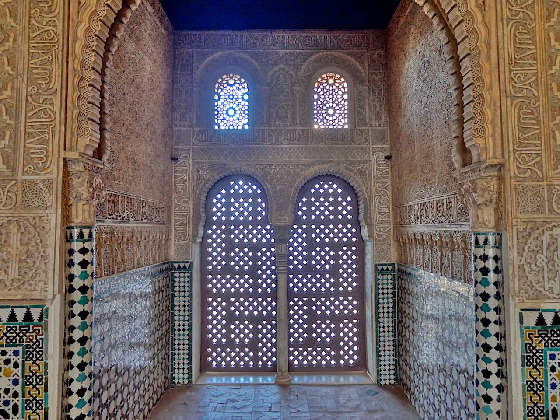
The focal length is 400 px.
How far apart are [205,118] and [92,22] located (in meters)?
2.99

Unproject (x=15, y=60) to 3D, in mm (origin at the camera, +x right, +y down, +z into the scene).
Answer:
(-1885, -1066, 2875)

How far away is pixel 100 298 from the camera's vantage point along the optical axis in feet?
11.6

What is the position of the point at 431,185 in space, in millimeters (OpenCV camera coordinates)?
(1666, -272, 4426)

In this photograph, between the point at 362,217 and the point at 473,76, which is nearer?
the point at 473,76

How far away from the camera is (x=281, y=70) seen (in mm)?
5977

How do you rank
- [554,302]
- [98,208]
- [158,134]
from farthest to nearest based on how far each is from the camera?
[158,134] → [98,208] → [554,302]

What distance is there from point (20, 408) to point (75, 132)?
1.92m

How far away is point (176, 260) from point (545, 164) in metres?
4.53

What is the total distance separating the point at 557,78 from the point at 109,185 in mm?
3817

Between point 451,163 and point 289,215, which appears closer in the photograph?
point 451,163

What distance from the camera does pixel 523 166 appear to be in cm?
286

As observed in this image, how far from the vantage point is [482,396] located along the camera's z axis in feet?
9.54

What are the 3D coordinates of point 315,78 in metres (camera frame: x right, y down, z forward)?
(0.52, -1.96, 6.00)

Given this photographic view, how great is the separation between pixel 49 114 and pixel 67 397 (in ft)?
6.54

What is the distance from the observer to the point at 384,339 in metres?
5.70

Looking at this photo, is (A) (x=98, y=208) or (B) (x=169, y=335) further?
(B) (x=169, y=335)

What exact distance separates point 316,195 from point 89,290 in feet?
12.3

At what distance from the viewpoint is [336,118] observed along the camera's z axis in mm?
5984

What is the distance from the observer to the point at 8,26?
290 cm

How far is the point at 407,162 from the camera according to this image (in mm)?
5184

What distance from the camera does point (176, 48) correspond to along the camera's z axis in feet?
19.6

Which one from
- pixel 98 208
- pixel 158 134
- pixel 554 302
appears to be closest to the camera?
pixel 554 302
